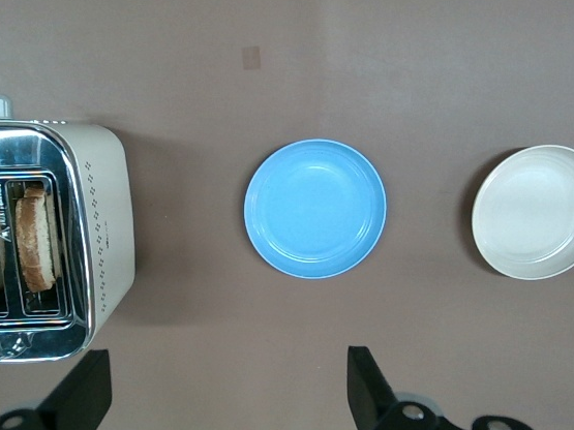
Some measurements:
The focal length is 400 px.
Please compare the toaster @ <3, 157> and the blue plate @ <316, 200> and say which is nearer to the camera.
A: the toaster B: the blue plate
-> A: the toaster
Let's figure out how wide the blue plate @ <316, 200> is.
A: 88mm B: 132mm C: 59mm D: 198mm
-> D: 198mm
